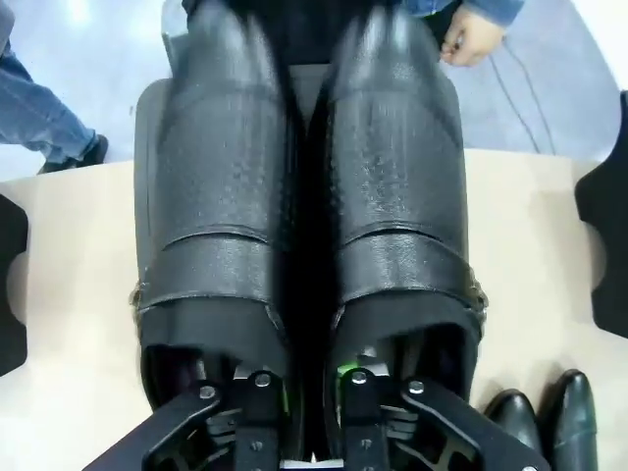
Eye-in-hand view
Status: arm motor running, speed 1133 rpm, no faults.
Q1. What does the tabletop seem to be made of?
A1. It looks like pale wood or a wood-look laminate.

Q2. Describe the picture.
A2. A gripper is at a pair of shiny black shoes above a pale table, with another black pair at the lower right and people standing beyond the table.

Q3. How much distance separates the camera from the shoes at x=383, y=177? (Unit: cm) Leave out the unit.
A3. 13.6

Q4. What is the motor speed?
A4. 1133 rpm

